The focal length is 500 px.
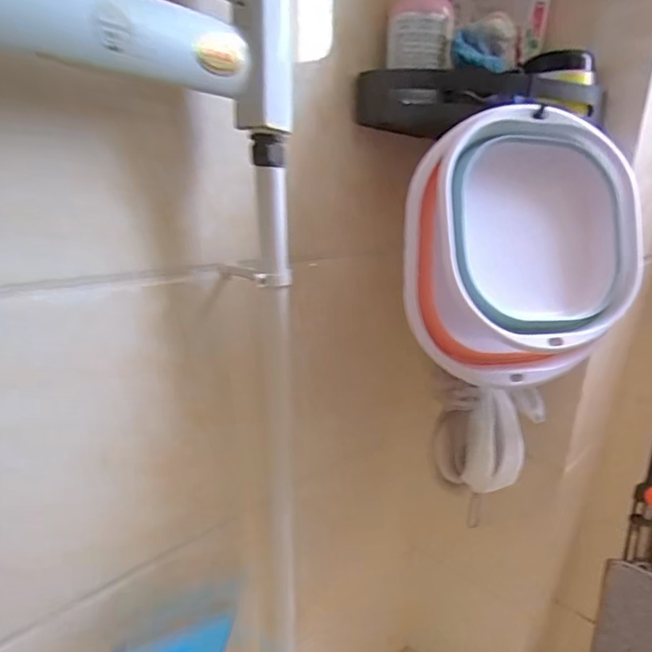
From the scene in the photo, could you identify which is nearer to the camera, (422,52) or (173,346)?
(173,346)

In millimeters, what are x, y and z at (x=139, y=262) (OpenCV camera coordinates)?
(-157, -51, 468)

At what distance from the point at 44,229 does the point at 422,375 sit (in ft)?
1.771

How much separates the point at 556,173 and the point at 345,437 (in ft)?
1.501

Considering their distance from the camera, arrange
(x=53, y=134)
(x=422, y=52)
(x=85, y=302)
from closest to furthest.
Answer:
(x=53, y=134) < (x=85, y=302) < (x=422, y=52)

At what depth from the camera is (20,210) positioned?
40.1 centimetres

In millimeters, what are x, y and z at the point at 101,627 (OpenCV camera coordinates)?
(-223, 308, 504)

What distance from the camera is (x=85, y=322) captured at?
44.8 centimetres

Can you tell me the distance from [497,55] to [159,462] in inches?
21.94

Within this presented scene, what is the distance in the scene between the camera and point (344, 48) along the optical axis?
62.0 cm

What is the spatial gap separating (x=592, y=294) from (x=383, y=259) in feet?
0.887

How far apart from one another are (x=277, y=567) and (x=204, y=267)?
18.55 inches

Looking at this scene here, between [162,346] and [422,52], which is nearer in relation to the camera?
[162,346]

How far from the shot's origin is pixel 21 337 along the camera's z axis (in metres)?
0.417

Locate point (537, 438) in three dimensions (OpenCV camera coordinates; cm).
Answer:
(32.6, 17.4, 70.6)

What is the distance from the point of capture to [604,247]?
0.530m

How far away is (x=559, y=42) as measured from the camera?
0.610 m

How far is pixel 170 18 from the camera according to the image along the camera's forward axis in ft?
1.291

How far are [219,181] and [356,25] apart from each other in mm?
262

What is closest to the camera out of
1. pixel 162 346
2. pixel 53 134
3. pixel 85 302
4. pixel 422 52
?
pixel 53 134

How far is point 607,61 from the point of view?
0.644m

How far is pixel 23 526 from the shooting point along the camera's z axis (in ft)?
1.444

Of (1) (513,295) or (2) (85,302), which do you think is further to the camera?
(1) (513,295)
